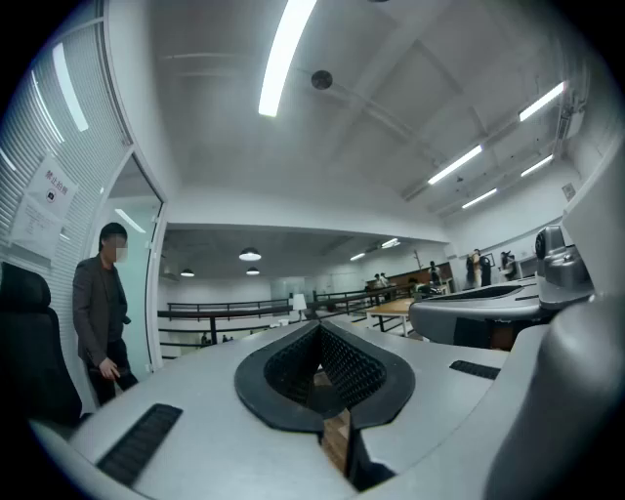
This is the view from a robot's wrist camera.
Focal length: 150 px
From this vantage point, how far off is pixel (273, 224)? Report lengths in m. 2.14m
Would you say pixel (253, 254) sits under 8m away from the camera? yep
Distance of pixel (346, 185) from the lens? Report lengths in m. 3.09m
